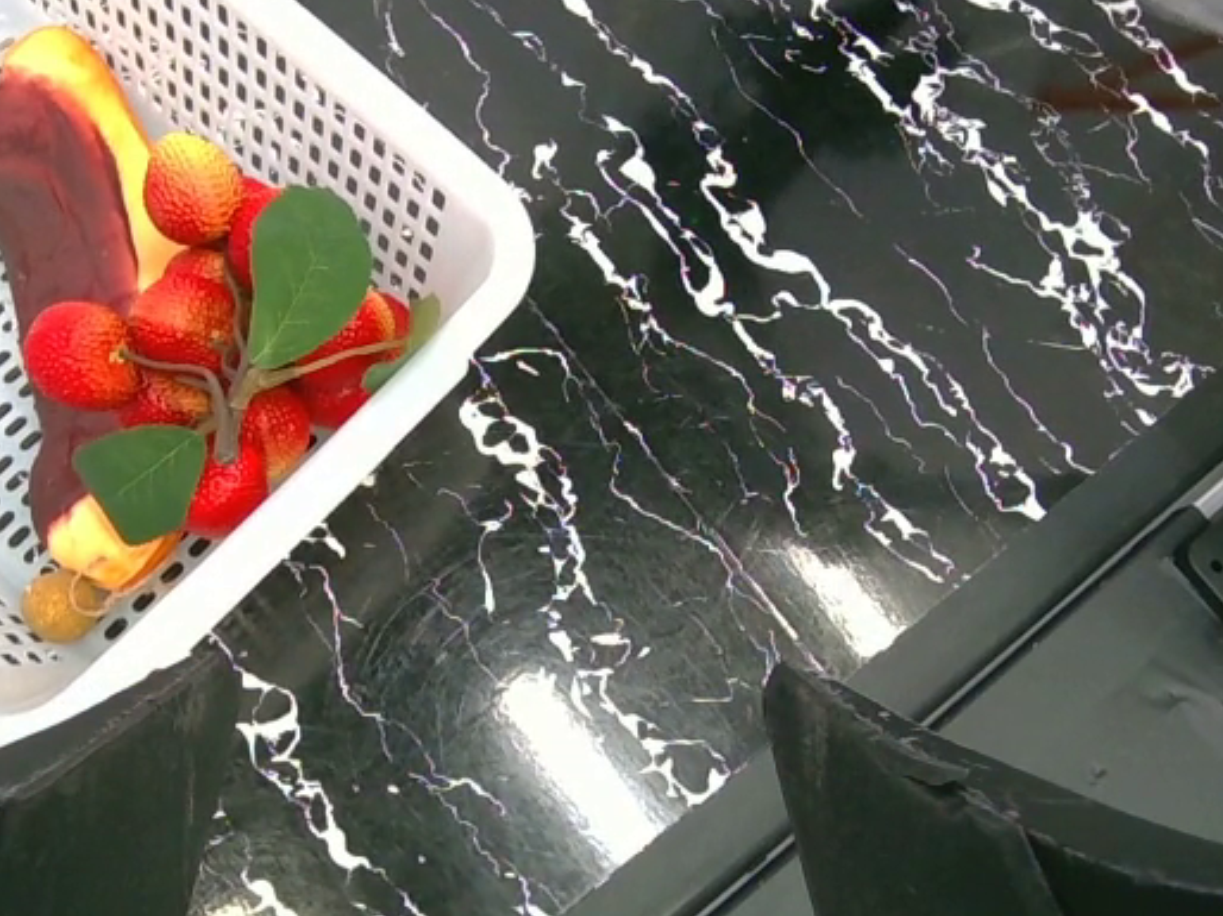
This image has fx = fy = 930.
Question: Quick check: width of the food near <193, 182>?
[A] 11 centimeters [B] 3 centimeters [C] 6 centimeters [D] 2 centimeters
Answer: B

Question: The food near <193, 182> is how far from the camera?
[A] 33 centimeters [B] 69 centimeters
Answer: A

